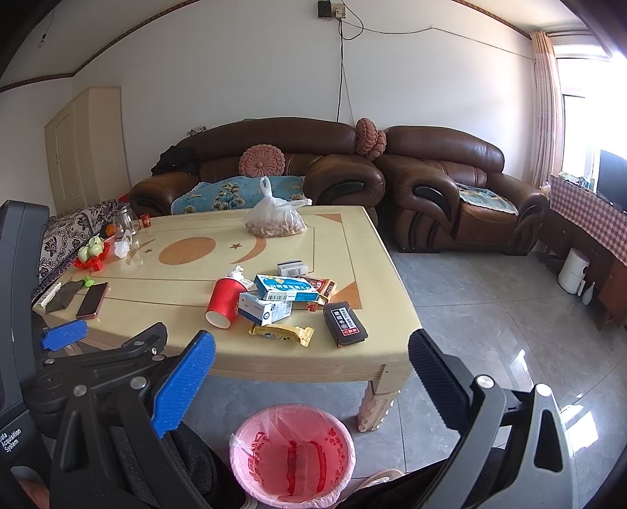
Q1. Suppose the fingers open to 30 millimeters. Is the black box at (345, 325) narrow enough to slip between them? Return JSON.
A1. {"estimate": false}

Q2. Hey, the place where the black box at (345, 325) is: how would the pink bin at (292, 455) have to move to get there, in the camera's left/right, up/down and forward/back? Measure in millimetres. Count right and up and forward as positive. Return JSON.
A2. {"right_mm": 113, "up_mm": 468, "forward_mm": -149}

